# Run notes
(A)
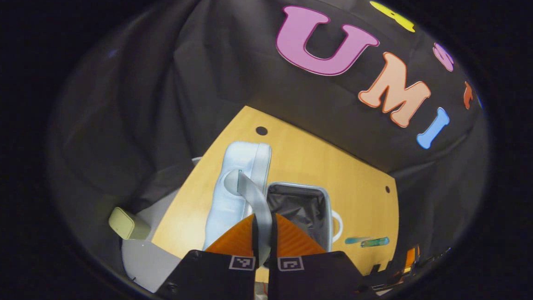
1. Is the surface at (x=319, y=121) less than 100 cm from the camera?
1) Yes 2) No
1
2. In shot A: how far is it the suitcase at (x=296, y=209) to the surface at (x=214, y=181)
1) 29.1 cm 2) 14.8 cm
1
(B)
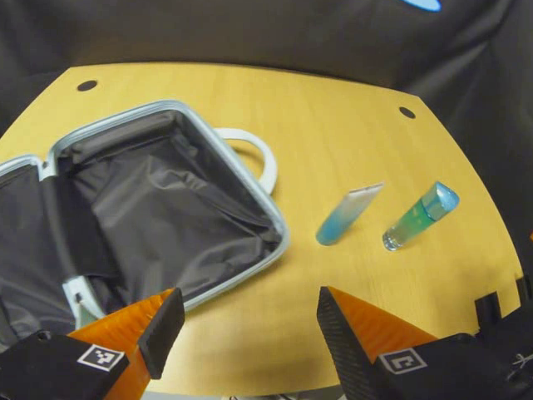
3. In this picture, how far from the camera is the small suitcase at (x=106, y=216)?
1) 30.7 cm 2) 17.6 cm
1
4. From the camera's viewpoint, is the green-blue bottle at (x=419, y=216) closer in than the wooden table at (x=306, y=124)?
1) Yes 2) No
1
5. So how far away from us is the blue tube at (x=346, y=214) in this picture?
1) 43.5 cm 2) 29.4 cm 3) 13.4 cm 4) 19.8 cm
2
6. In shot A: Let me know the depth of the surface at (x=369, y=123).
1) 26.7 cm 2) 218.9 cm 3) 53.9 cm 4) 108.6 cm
3
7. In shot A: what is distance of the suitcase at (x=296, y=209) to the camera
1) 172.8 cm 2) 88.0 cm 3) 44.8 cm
3
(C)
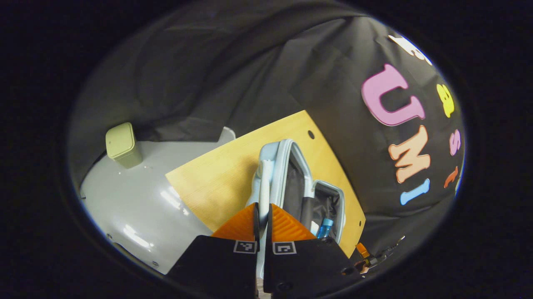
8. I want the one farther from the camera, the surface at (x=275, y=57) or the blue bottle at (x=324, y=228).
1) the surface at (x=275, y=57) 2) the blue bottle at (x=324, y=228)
1
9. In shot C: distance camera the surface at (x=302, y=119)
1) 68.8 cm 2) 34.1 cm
1
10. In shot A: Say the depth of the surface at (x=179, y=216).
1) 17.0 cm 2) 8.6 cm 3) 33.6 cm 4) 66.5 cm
3
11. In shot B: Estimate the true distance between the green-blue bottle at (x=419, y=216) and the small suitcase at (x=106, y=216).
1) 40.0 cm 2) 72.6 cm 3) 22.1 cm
1
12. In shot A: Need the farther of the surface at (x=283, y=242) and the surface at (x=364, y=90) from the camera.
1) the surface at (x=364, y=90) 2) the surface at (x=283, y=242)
1
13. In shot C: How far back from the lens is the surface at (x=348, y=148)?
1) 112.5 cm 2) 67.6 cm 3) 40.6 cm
2
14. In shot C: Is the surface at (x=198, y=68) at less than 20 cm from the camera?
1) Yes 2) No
2
